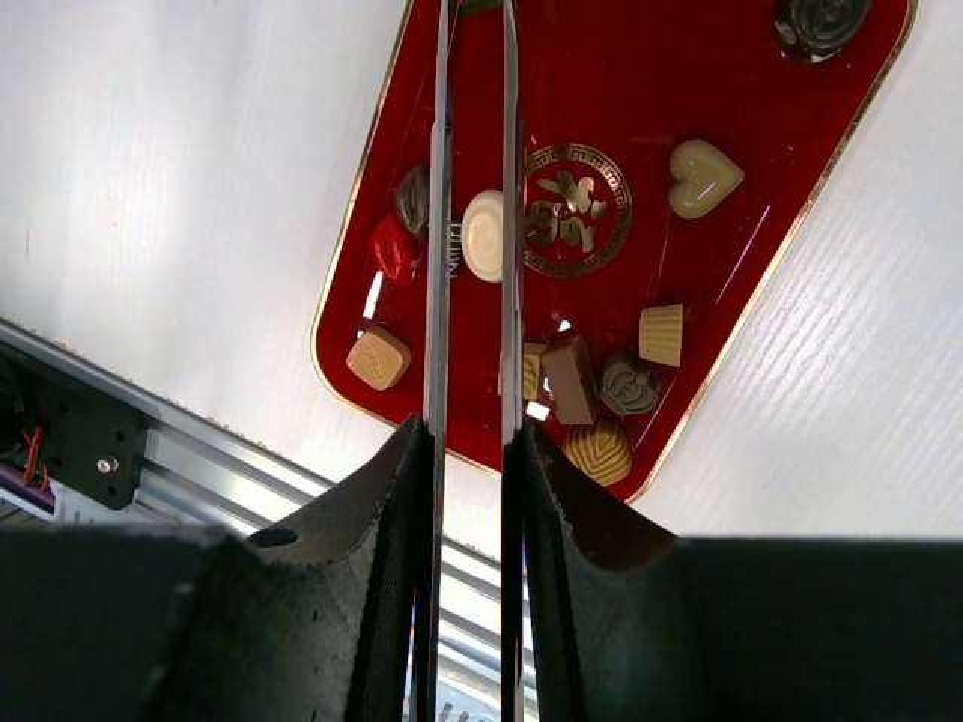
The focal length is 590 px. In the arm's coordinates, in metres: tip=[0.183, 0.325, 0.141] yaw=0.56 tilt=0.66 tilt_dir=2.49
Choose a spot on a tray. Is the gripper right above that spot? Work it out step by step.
Tray: pixel (632, 91)
Spot straight below the gripper: (549, 331)
Gap right in the picture: about 0.030 m
Gap up in the picture: about 0.098 m
Picture right, in the arm's axes = (cos(yaw), sin(yaw)) = (cos(0.56), sin(0.56)) = (0.847, 0.531)
Picture up, in the arm's axes = (-sin(yaw), cos(yaw)) = (-0.531, 0.847)
Move = gap right * picture right + gap up * picture up = 0.030 * (0.847, 0.531) + 0.098 * (-0.531, 0.847) = (-0.027, 0.099) m
New position = tip + move = (0.183, 0.325) + (-0.027, 0.099) = (0.156, 0.424) m
Distance to move = sqrt((-0.027)^2 + 0.099^2) = 0.103 m
Lined up (within 0.02 m)? 0.103 >= 0.02, so no
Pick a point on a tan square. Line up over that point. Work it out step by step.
Tan square: pixel (378, 358)
Spot straight below the gripper: (549, 331)
Gap right in the picture: about -0.078 m
Gap up in the picture: about -0.016 m
Picture right, in the arm's axes = (cos(yaw), sin(yaw)) = (cos(0.56), sin(0.56)) = (0.847, 0.531)
Picture up, in the arm's axes = (-sin(yaw), cos(yaw)) = (-0.531, 0.847)
Move = gap right * picture right + gap up * picture up = -0.078 * (0.847, 0.531) + (-0.016) * (-0.531, 0.847) = (-0.058, -0.055) m
New position = tip + move = (0.183, 0.325) + (-0.058, -0.055) = (0.125, 0.270) m
Distance to move = sqrt((-0.058)^2 + (-0.055)^2) = 0.080 m
Already lined up (within 0.02 m)? 0.080 >= 0.02, so no
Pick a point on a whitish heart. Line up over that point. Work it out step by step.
Whitish heart: pixel (701, 175)
Spot straight below the gripper: (549, 331)
Gap right in the picture: about 0.057 m
Gap up in the picture: about 0.067 m
Picture right, in the arm's axes = (cos(yaw), sin(yaw)) = (cos(0.56), sin(0.56)) = (0.847, 0.531)
Picture up, in the arm's axes = (-sin(yaw), cos(yaw)) = (-0.531, 0.847)
Move = gap right * picture right + gap up * picture up = 0.057 * (0.847, 0.531) + 0.067 * (-0.531, 0.847) = (0.013, 0.087) m
New position = tip + move = (0.183, 0.325) + (0.013, 0.087) = (0.196, 0.412) m
Distance to move = sqrt(0.013^2 + 0.087^2) = 0.088 m
Already lined up (within 0.02 m)? 0.088 >= 0.02, so no
